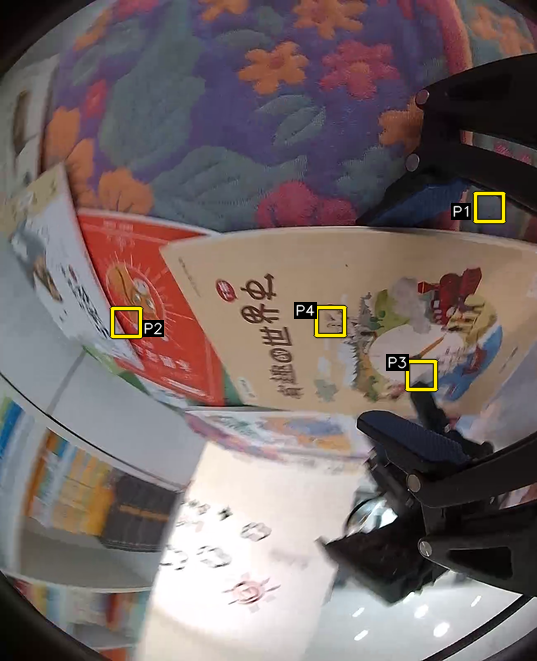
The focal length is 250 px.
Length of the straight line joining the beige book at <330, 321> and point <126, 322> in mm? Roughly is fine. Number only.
186
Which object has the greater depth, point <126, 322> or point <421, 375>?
point <126, 322>
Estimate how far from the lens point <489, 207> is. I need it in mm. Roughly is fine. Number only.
78
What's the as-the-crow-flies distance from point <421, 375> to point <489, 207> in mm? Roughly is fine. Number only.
118
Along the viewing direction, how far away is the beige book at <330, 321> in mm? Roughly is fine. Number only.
143
